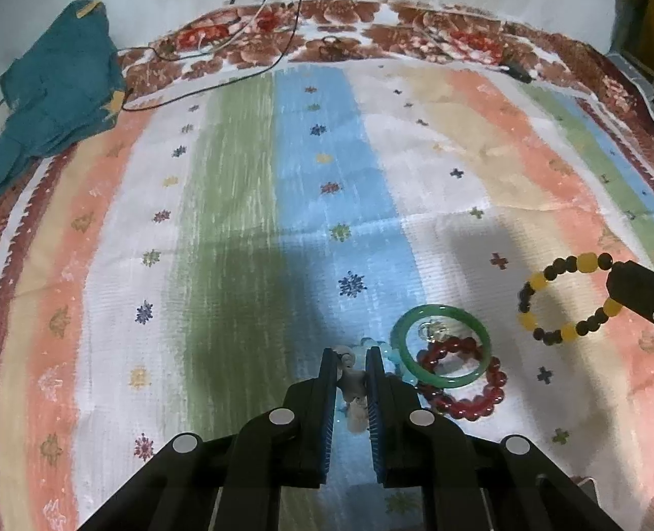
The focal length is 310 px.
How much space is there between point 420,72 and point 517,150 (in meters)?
0.26

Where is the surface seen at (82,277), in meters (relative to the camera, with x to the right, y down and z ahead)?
(-0.271, 0.009, 0.267)

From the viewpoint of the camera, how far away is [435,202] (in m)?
0.30

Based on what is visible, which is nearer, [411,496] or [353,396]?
[353,396]

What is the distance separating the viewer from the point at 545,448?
0.17 metres

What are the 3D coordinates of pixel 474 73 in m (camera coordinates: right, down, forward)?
(0.294, -0.404, 0.504)

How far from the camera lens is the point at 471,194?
12.10 inches

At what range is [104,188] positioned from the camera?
0.34 metres

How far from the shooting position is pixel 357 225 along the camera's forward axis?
290 millimetres

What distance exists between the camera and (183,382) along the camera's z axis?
0.693 ft

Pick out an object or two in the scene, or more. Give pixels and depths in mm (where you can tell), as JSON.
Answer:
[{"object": "pale whitish bead bracelet", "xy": [351, 390]}, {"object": "teal garment", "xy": [56, 101]}, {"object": "striped cloth", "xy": [243, 253], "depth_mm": 279}, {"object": "green bangle", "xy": [438, 349]}, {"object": "red bead bracelet", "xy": [471, 390]}, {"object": "light blue bead bracelet", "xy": [387, 356]}]

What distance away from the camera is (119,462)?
17.0cm

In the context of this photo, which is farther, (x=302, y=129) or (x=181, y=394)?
(x=302, y=129)

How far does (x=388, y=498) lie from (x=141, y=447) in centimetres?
18.9

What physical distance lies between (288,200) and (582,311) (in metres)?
0.32

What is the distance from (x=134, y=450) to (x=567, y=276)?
1.402 ft

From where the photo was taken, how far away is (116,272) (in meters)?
0.27

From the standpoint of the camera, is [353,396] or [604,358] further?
[604,358]
